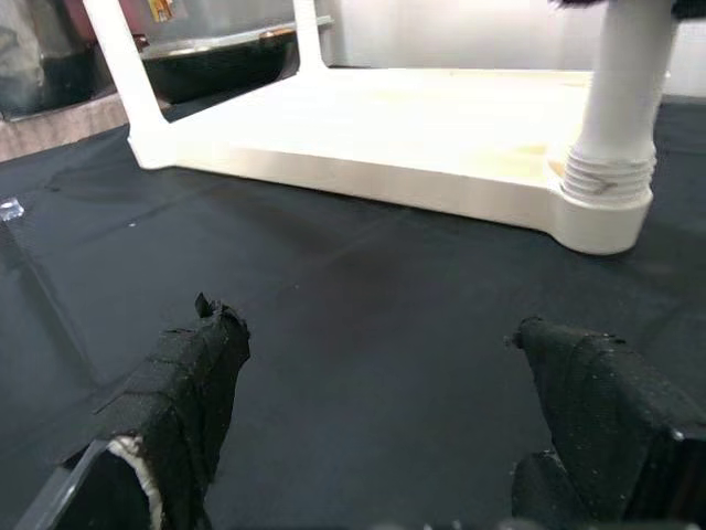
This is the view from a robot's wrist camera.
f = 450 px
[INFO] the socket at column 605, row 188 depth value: 0.25 m.
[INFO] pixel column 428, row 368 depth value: 0.21 m.
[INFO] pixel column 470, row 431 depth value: 0.18 m.
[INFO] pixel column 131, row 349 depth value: 0.24 m.
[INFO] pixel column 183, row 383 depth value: 0.07 m.
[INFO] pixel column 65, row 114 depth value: 0.86 m.
